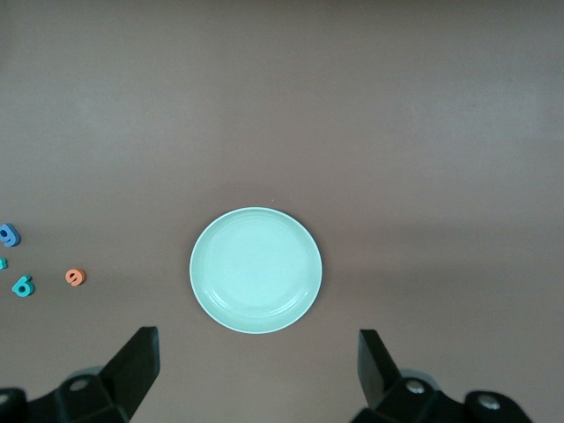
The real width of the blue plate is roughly 198 mm.
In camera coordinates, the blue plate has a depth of 532 mm.
